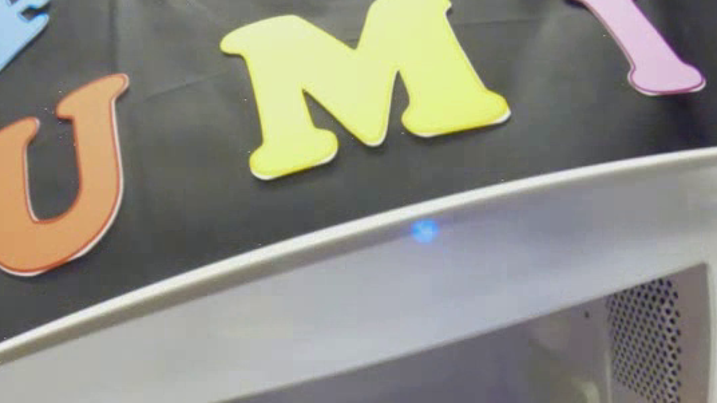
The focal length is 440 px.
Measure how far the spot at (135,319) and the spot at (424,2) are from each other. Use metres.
Estimated: 0.663 m.
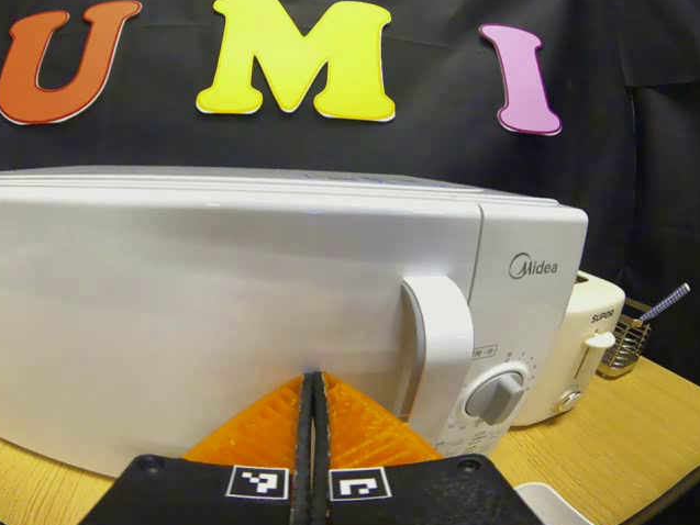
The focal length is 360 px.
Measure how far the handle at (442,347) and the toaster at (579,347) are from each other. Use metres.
Estimated: 0.196 m.
